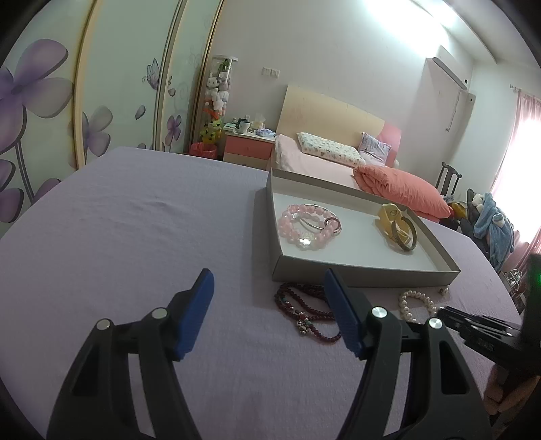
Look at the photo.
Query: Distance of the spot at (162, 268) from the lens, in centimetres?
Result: 17.2 centimetres.
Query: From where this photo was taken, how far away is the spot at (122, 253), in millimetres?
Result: 168 millimetres.
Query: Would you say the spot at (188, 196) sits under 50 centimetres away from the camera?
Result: Yes.
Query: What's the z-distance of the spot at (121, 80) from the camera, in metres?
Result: 0.625 metres.
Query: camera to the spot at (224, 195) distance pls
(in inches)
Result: 11.9 inches.
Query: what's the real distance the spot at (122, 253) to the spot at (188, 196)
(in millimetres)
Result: 133 millimetres.
